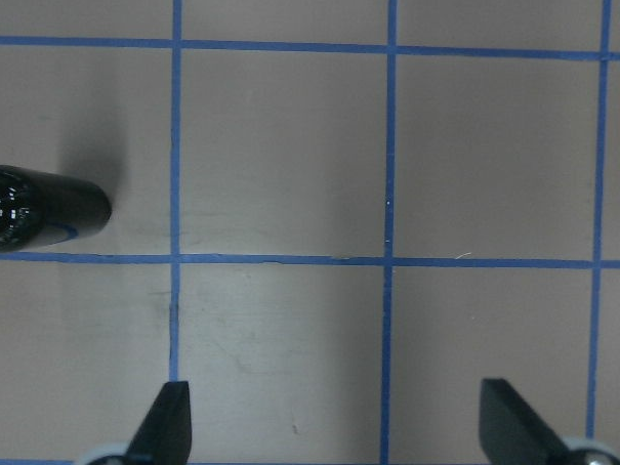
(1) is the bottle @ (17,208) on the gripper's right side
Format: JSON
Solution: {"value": false}
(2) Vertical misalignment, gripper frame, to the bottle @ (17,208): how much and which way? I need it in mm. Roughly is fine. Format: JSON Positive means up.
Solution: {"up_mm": 45}
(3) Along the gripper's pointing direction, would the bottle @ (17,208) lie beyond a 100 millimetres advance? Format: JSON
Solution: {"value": true}
